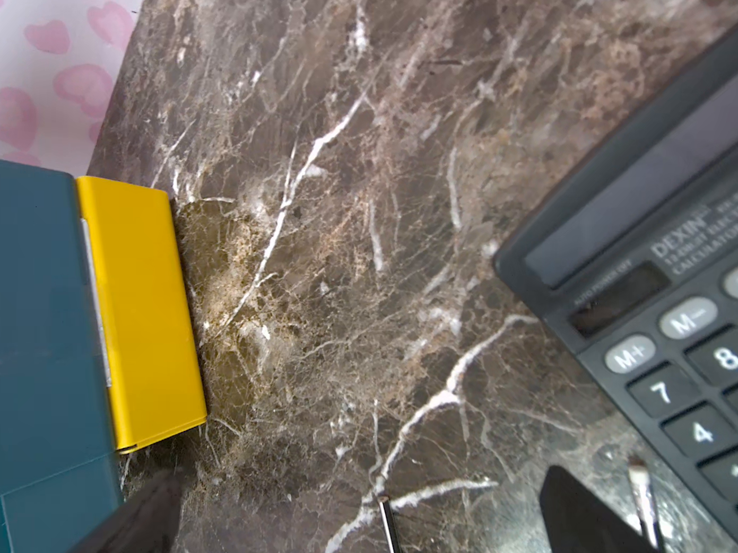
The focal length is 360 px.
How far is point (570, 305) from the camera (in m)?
0.144
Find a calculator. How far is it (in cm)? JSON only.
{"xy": [687, 257], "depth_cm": 12.6}
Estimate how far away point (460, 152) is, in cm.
19.4
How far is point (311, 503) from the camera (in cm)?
26.3
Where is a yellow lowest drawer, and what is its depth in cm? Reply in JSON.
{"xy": [157, 399], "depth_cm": 27.5}
